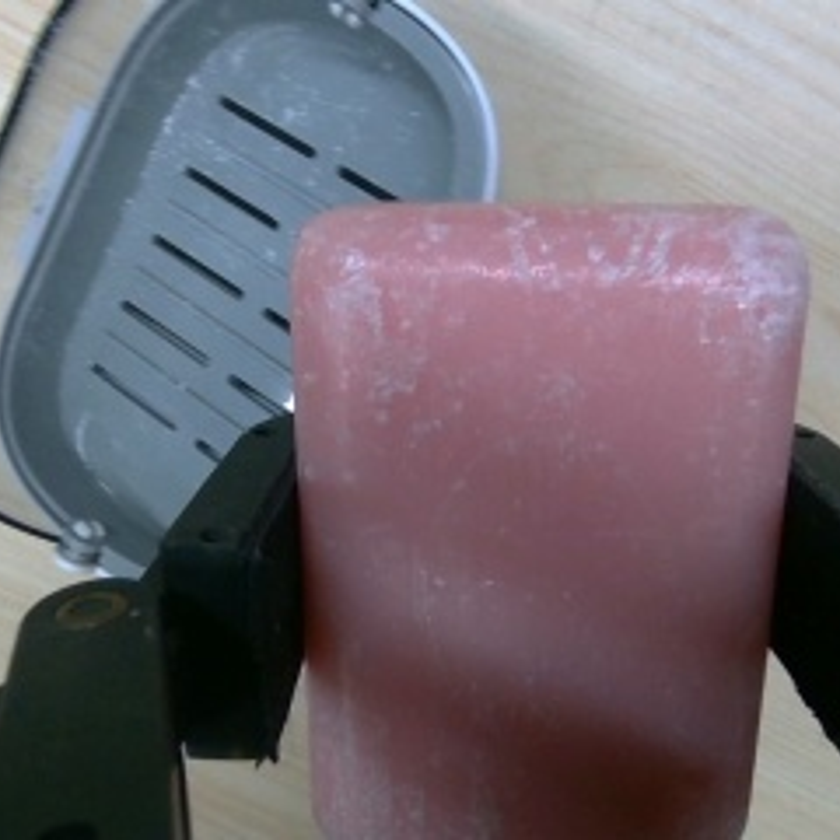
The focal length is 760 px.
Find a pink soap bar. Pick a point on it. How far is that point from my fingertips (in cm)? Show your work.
Where the fingertips would meet: at (520, 478), depth ≈ 11.2 cm
Pink soap bar: at (551, 348), depth ≈ 7.2 cm
Forward = object depth - fingertip depth = 7.2 - 11.2 = -4.0 cm
Right of the fingertips ≈ 0.0 cm
Down from the fingertips ≈ -1.5 cm
Distance = √(forward² + right² + down²) = √((-4.0)² + 0.0² + (-1.5)²) = 4.3 cm
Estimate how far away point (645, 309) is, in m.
0.070
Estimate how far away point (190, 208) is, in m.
0.163
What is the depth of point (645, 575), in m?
0.077
